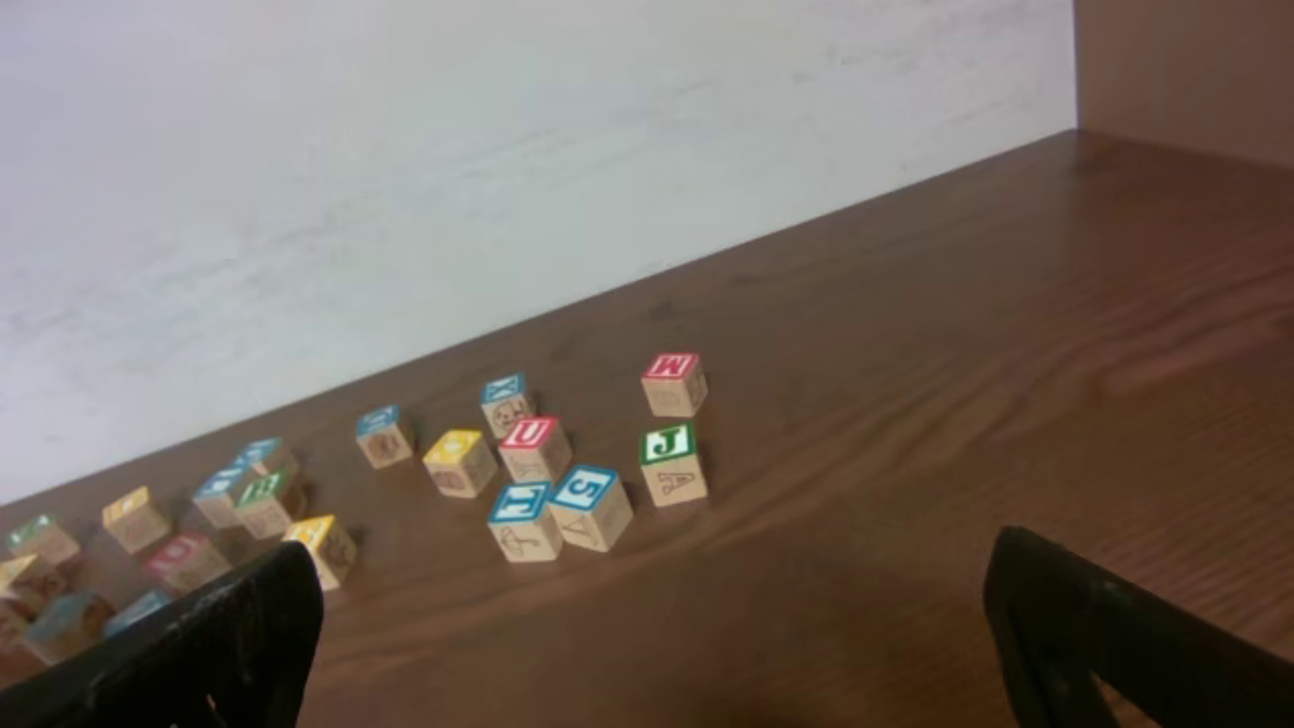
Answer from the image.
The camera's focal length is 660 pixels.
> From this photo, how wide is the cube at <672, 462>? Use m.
about 0.030 metres
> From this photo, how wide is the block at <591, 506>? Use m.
about 0.039 metres
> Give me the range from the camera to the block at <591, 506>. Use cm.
about 32.8 centimetres
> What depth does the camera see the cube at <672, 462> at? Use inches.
about 13.5 inches
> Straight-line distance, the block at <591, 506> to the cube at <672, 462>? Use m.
about 0.048 metres
